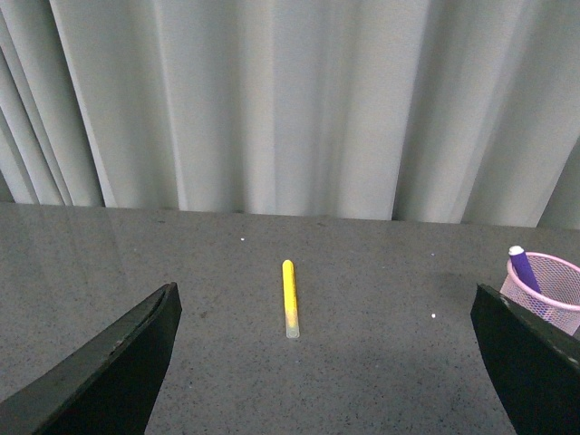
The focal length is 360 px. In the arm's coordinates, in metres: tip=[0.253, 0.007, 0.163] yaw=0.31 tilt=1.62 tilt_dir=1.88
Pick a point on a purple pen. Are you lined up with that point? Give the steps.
Purple pen: pixel (525, 268)
Going straight down, the gripper lands: below the picture
Offset right in the picture ≈ 0.257 m
Offset up in the picture ≈ 0.249 m
Picture right, in the arm's axes = (cos(yaw), sin(yaw)) = (cos(0.31), sin(0.31)) = (0.952, 0.305)
Picture up, in the arm's axes = (-sin(yaw), cos(yaw)) = (-0.305, 0.952)
Move = offset right × picture right + offset up × picture up = 0.257 × (0.952, 0.305) + 0.249 × (-0.305, 0.952) = (0.169, 0.315) m
New position = tip + move = (0.253, 0.007) + (0.169, 0.315) = (0.422, 0.322) m
Distance to move = √(0.169² + 0.315²) = 0.357 m
Lined up (within 0.02 m)? 0.357 ≥ 0.02, so no
